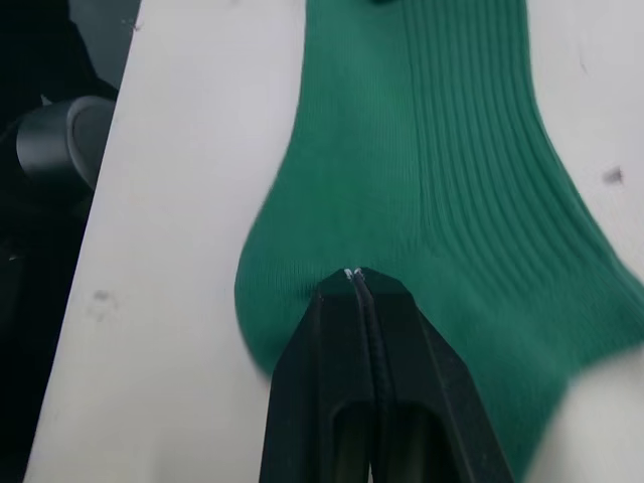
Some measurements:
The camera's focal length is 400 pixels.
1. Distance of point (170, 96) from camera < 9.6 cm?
Nope
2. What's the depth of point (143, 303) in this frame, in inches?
~4 in
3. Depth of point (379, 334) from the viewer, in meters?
~0.07 m
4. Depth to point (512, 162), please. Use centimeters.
~12 cm
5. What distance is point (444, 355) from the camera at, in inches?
~3 in
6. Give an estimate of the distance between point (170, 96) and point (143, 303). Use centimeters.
~8 cm
